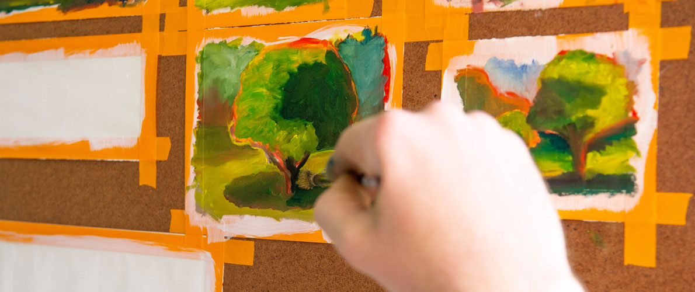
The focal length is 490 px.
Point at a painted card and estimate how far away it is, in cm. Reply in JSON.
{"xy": [278, 118], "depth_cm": 28.7}
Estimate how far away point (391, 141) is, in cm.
12.1
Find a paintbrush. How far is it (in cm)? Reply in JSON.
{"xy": [326, 179], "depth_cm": 28.0}
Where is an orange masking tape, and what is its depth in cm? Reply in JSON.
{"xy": [149, 94], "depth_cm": 31.1}
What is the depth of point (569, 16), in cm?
25.4
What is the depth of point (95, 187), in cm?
32.5
